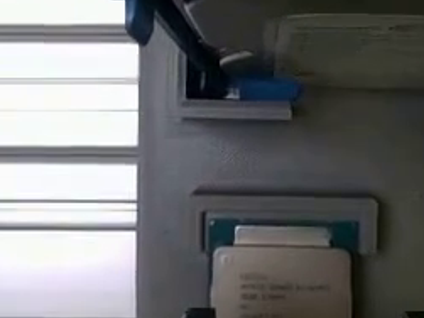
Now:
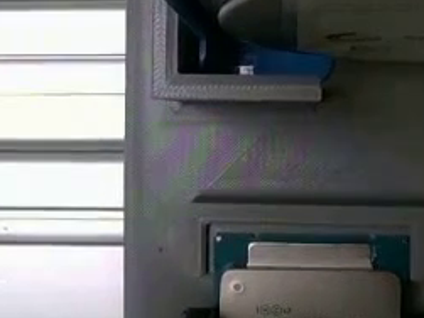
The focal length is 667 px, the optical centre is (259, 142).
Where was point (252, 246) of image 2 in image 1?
[238, 228]
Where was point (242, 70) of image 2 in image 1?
[230, 92]
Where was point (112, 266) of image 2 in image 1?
[126, 246]
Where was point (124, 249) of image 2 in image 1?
[136, 233]
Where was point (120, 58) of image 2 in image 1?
[133, 81]
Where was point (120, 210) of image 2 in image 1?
[134, 202]
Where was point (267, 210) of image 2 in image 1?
[249, 201]
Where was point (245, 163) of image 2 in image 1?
[232, 164]
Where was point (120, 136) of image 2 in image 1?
[134, 143]
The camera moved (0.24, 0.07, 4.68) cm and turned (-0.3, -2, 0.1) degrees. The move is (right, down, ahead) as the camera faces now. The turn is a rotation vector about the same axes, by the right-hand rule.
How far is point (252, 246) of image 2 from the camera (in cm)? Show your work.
Match in image 1: (238, 228)
Lens distortion: small
Without the rotation = (238, 228) rotated by (0.3, 2, -0.1) degrees = (261, 224)
Parallax in y = 224 - 246 = -22 px
Pixels from centre = 224 - 142 = 82 px
Depth = (focal length * move down - pixels from centre * move ahead) / parallax = (667 * 0.07 - 82 * 4.68) / (-22) = (46.69 - 383.76) / (-22) = -337.07 / (-22) = 15.3 cm
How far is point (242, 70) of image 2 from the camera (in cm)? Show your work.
Match in image 1: (230, 92)
Lens distortion: small
Without the rotation = (230, 92) rotated by (0.3, 2, -0.1) degrees = (253, 89)
Parallax in y = 89 - 70 = 19 px
Pixels from centre = 89 - 142 = -53 px
Depth = (focal length * move down - pixels from centre * move ahead) / parallax = (667 * 0.07 - (-53) * 4.68) / 19 = (46.69 - (-248.04)) / 19 = 294.73 / 19 = 15.5 cm
